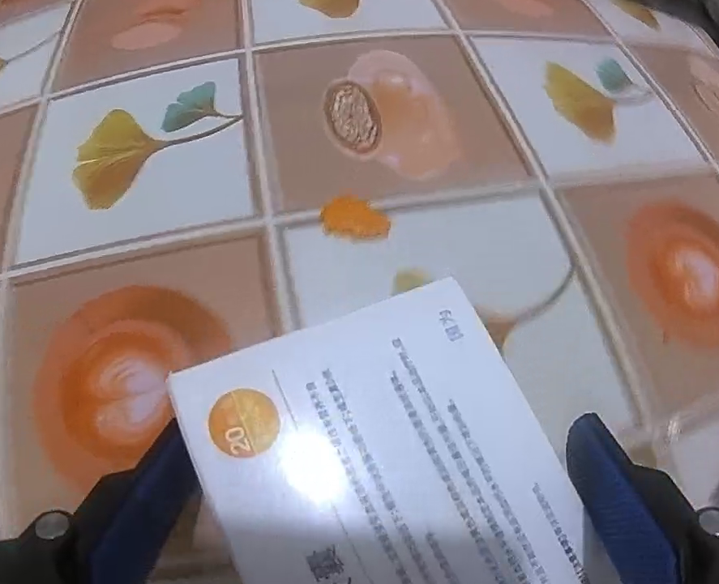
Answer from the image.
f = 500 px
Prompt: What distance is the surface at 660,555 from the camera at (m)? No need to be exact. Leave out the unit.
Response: 0.07

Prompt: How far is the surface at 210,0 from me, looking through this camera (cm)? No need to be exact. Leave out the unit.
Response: 22

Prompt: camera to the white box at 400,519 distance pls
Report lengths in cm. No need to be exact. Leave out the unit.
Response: 10

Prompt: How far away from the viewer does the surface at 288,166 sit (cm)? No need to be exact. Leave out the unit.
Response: 17

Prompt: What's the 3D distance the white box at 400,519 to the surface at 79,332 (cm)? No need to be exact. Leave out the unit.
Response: 11

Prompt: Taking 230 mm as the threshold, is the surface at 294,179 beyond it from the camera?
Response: nope

